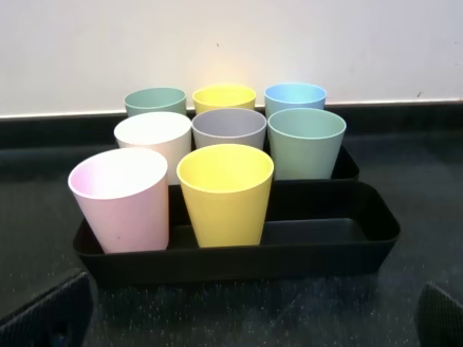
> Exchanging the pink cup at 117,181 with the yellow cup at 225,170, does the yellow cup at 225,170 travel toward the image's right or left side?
Left
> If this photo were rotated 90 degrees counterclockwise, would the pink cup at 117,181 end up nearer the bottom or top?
Bottom
